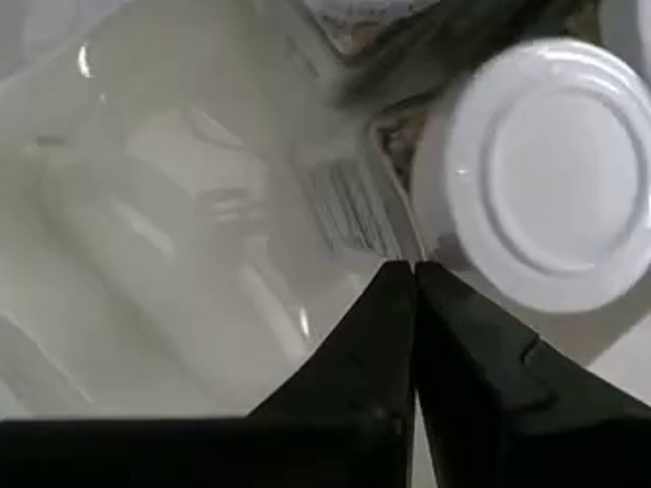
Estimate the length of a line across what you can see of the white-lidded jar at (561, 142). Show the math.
Physical size ≈ 4.5 cm
Opposite edges: (496, 289), (603, 50)
Size in pixels = √((603 − 496)² + (289 − 50)²) = 262 px
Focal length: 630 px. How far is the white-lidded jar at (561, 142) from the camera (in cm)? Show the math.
Depth = focal length × physical size ÷ size in pixels = 630 × 4.5 ÷ 262 = 10.8 cm
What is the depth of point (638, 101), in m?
0.109
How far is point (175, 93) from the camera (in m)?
0.209
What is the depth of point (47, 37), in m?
0.209
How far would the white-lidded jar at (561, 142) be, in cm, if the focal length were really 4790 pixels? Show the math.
Depth = focal length × physical size ÷ size in pixels = 4790 × 4.5 ÷ 262 = 82.3 cm
